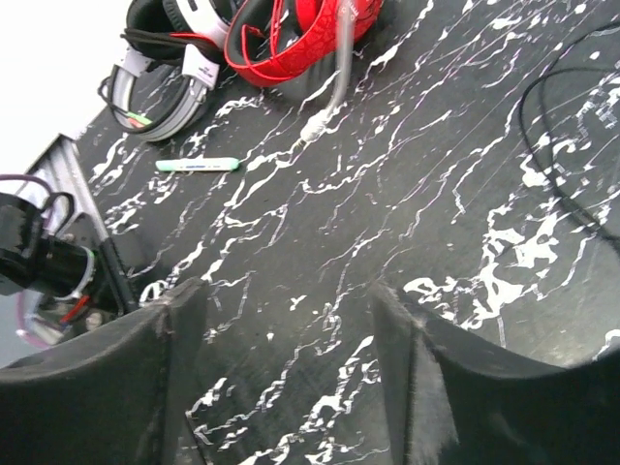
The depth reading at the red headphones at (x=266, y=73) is 41.5 cm.
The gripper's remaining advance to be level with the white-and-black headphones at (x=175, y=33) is 41.6 cm.
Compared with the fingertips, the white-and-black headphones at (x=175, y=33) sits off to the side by 14.2 cm to the left.
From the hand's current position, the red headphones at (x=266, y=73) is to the left.
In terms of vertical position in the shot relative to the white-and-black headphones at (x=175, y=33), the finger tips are further down.
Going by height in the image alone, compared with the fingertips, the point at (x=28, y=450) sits lower.
